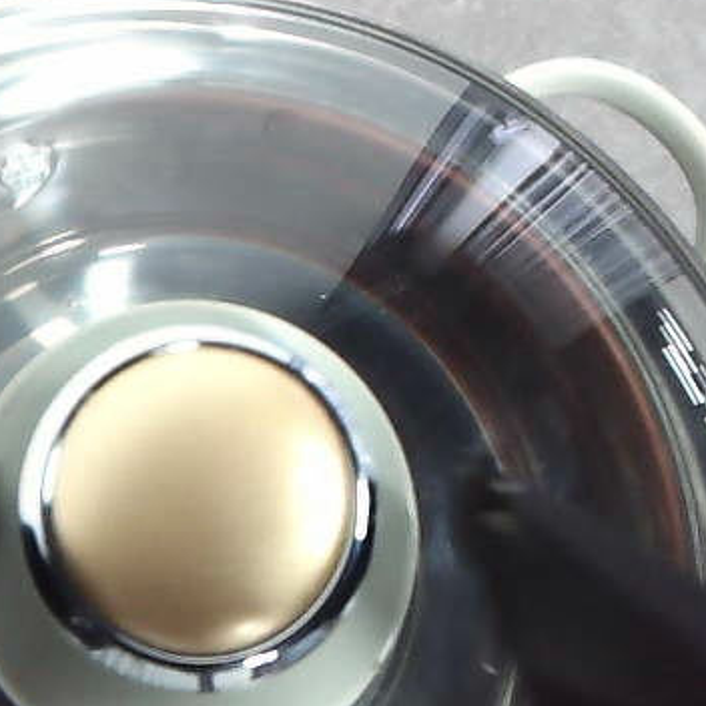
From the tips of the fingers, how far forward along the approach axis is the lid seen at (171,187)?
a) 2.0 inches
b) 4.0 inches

b) 4.0 inches

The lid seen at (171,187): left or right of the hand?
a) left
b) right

a) left

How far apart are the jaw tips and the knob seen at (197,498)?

0.4 inches

